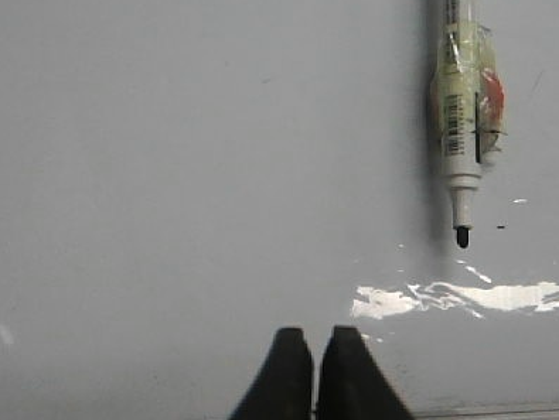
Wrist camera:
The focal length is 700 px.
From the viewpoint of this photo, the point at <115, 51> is 11.4 inches away.
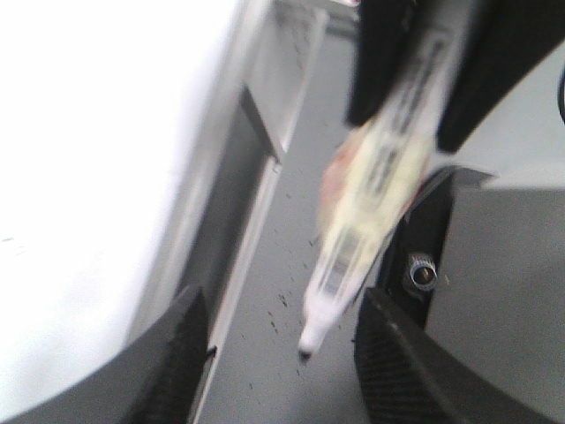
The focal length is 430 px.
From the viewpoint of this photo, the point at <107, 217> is 8.8 inches away.
